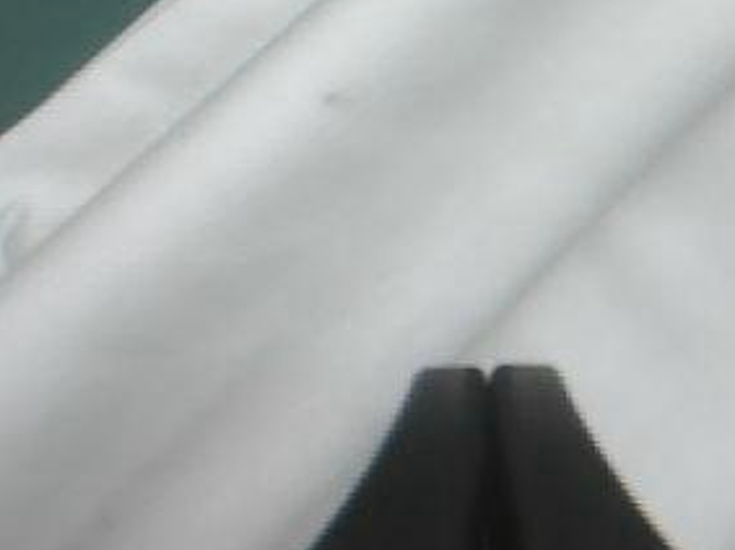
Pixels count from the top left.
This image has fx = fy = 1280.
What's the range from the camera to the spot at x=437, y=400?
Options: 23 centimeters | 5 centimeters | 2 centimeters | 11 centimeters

11 centimeters

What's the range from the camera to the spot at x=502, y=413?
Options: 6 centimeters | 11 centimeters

11 centimeters

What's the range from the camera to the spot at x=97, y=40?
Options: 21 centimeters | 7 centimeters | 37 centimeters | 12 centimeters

21 centimeters

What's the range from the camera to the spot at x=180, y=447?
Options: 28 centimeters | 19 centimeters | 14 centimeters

19 centimeters

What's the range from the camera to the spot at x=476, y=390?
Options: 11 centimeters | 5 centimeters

11 centimeters

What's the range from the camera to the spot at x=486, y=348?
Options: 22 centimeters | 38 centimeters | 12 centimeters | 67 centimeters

22 centimeters

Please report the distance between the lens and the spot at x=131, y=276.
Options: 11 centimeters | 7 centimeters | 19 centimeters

19 centimeters

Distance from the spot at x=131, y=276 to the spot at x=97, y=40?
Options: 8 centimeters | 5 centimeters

5 centimeters

